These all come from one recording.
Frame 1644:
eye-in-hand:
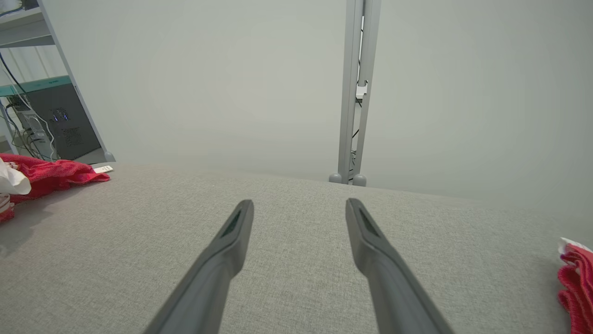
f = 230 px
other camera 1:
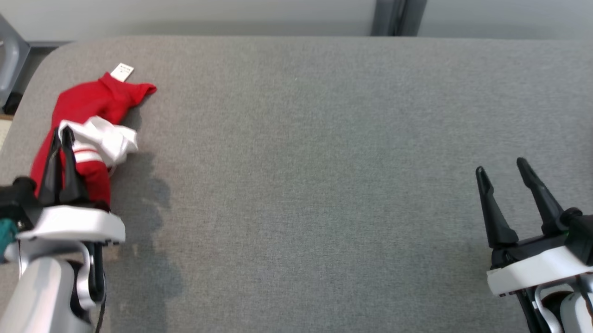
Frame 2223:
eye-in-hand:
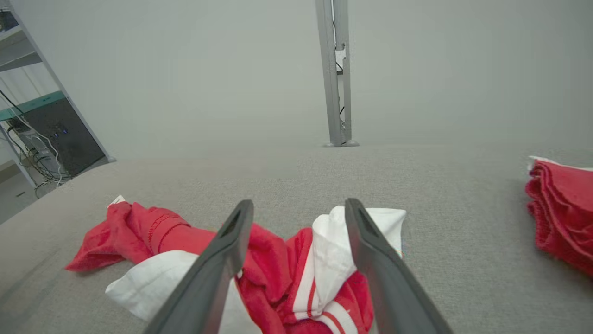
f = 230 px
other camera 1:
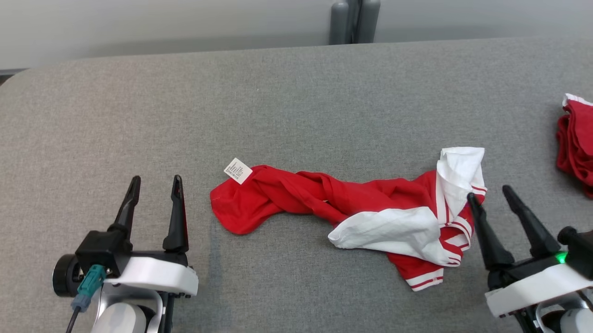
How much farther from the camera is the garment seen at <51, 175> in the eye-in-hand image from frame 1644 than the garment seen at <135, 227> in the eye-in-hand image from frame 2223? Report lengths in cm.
16
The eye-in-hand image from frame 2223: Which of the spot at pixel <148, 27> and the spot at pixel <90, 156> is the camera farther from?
spot at pixel <90, 156>
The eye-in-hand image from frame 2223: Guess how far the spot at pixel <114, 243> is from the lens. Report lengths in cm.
21
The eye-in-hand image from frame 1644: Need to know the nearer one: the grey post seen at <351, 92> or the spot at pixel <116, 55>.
grey post seen at <351, 92>
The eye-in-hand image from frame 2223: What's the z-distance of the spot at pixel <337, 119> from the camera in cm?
68
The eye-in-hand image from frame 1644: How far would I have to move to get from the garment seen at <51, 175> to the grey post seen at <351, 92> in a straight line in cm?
65
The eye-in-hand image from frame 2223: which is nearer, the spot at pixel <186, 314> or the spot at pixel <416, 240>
spot at pixel <186, 314>
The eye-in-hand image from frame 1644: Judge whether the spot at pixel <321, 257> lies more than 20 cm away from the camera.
yes
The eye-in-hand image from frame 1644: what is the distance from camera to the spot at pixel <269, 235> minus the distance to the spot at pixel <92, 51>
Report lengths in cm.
-45
